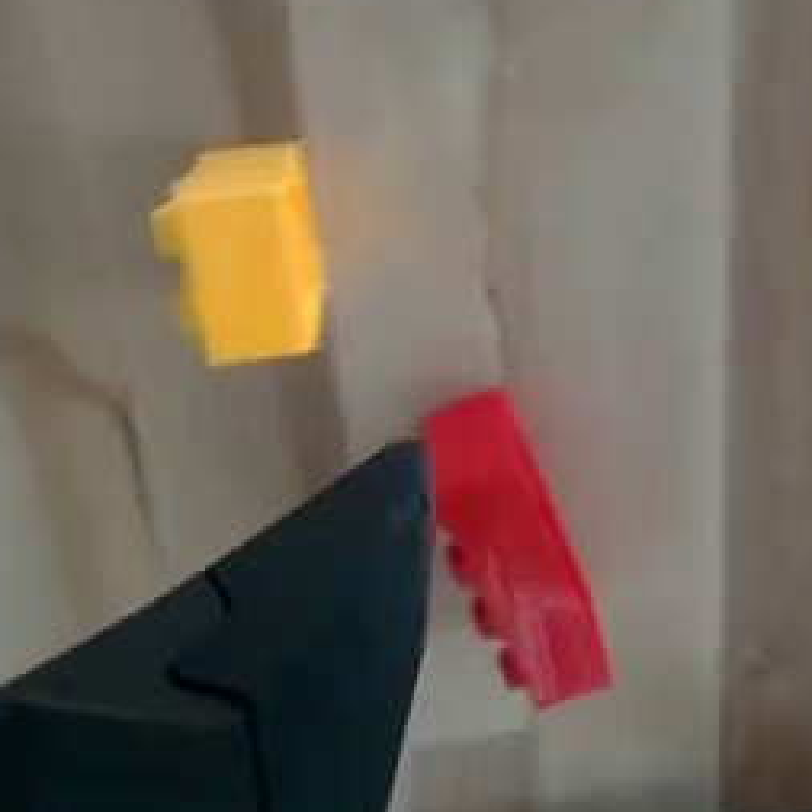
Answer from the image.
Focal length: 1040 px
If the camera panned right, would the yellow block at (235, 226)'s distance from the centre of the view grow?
yes

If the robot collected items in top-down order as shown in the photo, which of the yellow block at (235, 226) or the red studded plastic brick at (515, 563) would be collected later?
the red studded plastic brick

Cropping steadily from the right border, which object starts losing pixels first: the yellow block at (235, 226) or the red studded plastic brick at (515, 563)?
the red studded plastic brick

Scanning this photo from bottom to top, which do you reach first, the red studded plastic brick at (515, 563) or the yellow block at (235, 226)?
the red studded plastic brick

